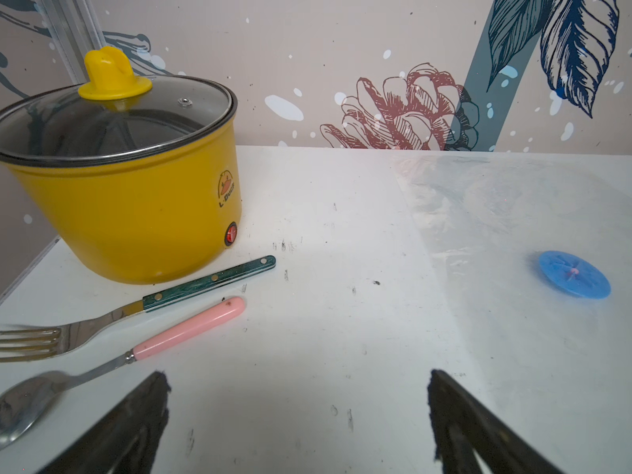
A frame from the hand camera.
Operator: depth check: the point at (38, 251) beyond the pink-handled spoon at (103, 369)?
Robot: Yes.
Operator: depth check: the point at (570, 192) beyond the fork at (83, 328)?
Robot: Yes.
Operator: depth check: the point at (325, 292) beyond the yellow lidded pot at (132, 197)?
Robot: Yes.
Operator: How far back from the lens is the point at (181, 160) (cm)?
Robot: 16.9 cm.
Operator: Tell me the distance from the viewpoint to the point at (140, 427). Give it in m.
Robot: 0.077 m.
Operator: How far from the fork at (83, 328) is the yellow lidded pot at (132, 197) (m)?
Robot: 0.115 m.
